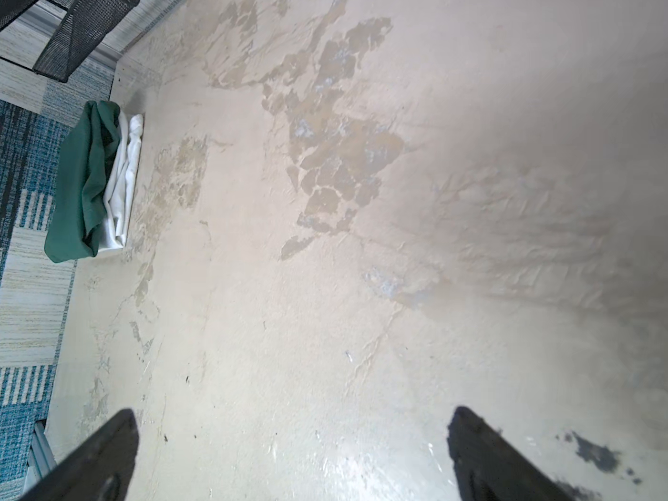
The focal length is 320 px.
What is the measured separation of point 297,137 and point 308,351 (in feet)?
0.512

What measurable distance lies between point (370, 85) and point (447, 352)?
0.544ft

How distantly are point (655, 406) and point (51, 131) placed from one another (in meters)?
0.865

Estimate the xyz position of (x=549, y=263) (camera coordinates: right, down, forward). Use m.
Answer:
(0.093, 0.005, 0.155)

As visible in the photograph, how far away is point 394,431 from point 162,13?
0.630 metres

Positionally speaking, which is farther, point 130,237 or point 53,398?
point 53,398

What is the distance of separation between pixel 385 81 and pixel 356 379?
0.180m

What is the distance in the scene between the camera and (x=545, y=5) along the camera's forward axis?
0.171 metres

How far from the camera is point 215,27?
370 mm

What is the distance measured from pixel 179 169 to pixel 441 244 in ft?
1.067

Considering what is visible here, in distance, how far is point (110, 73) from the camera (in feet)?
2.109

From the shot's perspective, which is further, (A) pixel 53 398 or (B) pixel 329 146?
(A) pixel 53 398

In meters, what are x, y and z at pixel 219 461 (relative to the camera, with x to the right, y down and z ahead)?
(-0.096, 0.163, 0.259)

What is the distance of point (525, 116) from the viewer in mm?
169

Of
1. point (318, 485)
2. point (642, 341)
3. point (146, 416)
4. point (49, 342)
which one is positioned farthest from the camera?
point (49, 342)

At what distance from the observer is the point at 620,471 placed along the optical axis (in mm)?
134

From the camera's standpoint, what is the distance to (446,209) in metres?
0.183

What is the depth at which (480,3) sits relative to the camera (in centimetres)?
18.9

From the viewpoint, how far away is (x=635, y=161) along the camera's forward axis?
0.472ft

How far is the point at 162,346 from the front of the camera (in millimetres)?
337

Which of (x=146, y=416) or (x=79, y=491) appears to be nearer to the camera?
(x=79, y=491)

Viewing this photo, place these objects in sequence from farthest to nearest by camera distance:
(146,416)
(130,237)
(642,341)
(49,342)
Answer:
(49,342) → (130,237) → (146,416) → (642,341)

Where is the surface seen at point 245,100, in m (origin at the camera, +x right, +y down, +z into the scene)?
(-0.089, -0.140, 0.310)
